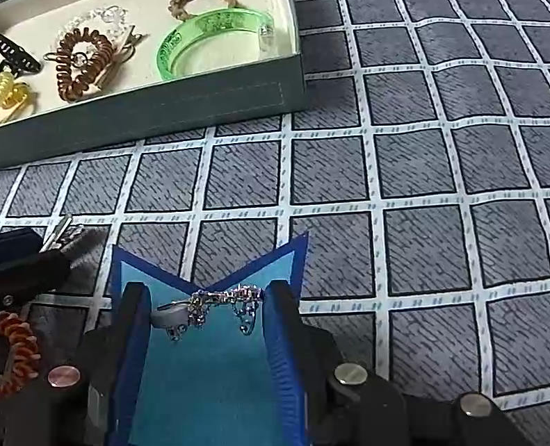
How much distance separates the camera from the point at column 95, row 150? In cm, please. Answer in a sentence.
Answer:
In this image, the depth of the point at column 95, row 150 is roughly 22.4 centimetres.
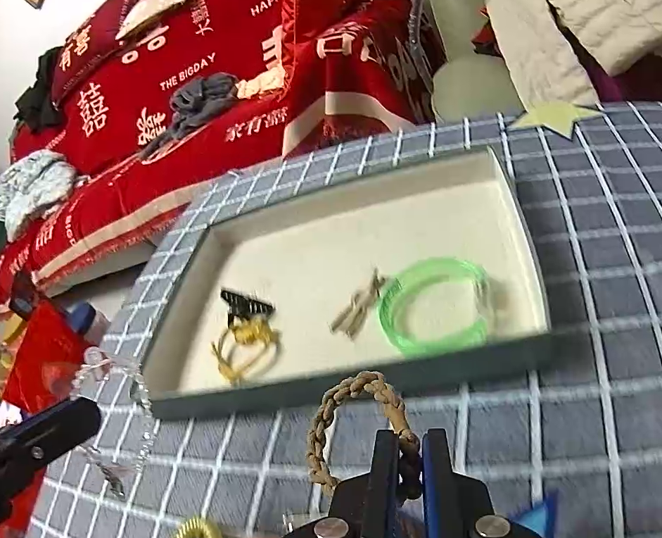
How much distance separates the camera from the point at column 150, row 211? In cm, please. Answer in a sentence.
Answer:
In this image, the depth of the point at column 150, row 211 is roughly 137.9 centimetres.
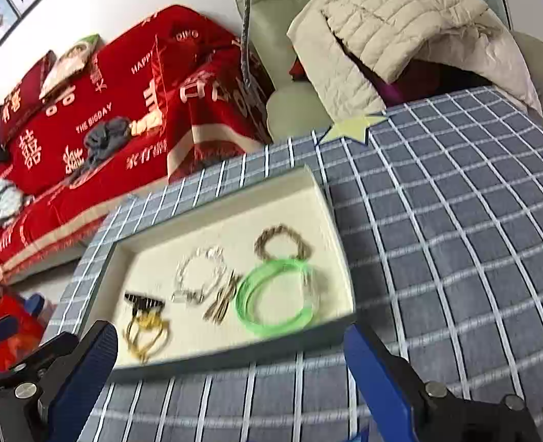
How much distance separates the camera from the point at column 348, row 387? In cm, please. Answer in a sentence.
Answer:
In this image, the depth of the point at column 348, row 387 is roughly 19.5 centimetres.
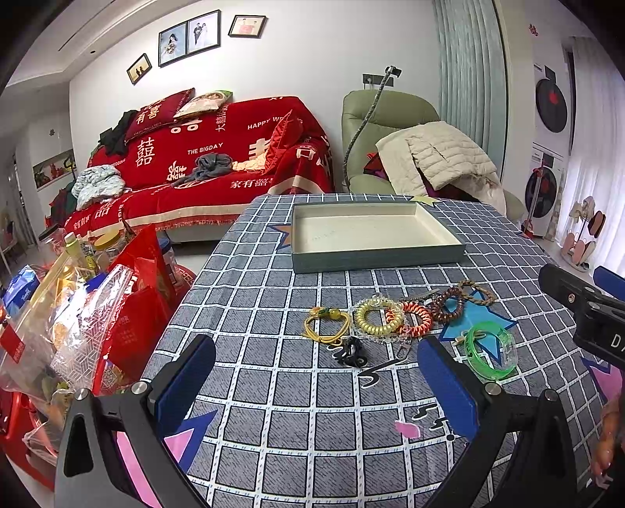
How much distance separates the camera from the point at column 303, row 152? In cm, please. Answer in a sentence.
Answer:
In this image, the depth of the point at column 303, row 152 is roughly 104.5 centimetres.
